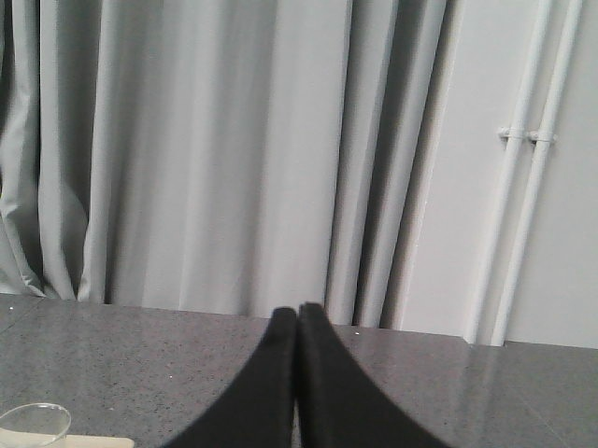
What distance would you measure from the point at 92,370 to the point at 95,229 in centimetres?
22.7

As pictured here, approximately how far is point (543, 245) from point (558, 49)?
12.11 inches

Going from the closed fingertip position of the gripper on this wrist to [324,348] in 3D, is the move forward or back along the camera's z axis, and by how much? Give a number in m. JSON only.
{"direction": "back", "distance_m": 0.027}

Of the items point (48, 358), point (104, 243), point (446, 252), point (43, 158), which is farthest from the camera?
point (446, 252)

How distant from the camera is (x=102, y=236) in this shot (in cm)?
69.3

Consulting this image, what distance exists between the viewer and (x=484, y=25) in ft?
2.24

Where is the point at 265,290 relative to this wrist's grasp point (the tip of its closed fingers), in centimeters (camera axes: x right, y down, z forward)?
(-6.1, 9.4, 63.3)

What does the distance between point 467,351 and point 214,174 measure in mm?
485

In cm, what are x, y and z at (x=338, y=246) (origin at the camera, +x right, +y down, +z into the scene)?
(5.9, 5.3, 73.6)

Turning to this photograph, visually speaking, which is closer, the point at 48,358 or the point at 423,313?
the point at 48,358

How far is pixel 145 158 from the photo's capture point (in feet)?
2.32

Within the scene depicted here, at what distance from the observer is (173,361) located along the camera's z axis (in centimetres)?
57.7

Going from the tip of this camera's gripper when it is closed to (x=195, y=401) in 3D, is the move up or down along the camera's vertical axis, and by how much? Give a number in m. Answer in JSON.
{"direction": "down", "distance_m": 0.174}

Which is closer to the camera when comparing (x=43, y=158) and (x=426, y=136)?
(x=43, y=158)

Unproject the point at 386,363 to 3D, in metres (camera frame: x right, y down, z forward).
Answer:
(0.119, 0.212, 0.651)

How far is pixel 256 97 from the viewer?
2.269 ft

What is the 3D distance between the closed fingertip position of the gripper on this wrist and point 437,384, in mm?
568

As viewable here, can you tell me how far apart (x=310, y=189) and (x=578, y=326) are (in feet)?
1.74

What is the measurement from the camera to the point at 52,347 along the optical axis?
57.1 centimetres

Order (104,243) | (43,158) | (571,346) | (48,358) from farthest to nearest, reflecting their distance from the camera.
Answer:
(571,346), (104,243), (43,158), (48,358)

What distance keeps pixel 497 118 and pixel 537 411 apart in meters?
0.42

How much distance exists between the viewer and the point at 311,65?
2.234 feet

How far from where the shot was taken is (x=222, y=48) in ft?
2.15

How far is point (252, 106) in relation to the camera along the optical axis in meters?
0.69

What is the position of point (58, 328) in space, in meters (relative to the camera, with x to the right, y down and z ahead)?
(-0.328, 0.153, 0.620)

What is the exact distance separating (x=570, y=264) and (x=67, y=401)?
30.00 inches

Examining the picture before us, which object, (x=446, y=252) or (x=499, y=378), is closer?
(x=499, y=378)
